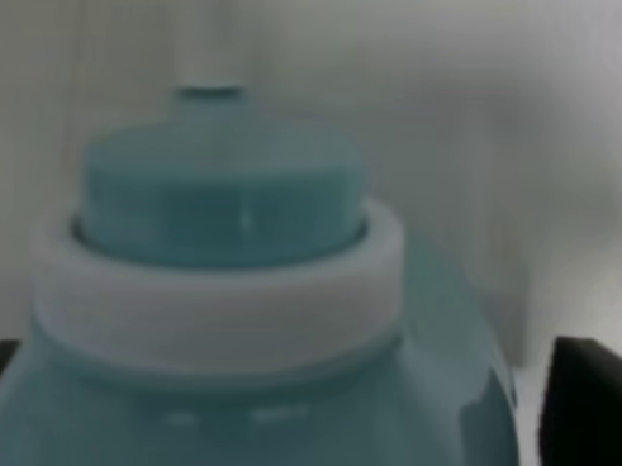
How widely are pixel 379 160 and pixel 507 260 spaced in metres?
0.028

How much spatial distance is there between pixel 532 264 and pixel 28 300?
0.095 m

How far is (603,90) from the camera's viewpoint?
0.123m

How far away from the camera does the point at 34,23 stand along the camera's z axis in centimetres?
13.0

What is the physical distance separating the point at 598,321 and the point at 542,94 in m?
0.041

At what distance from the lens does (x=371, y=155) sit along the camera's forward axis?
0.430ft

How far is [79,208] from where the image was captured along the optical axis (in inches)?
5.60

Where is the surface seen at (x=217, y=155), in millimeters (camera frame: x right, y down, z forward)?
(-17, -14, 136)

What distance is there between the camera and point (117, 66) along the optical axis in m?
0.132

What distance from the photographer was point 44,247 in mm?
145

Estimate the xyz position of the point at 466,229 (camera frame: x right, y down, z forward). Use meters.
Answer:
(0.027, -0.001, 0.133)

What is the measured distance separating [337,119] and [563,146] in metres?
0.037

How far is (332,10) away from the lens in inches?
4.86

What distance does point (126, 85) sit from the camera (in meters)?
0.133
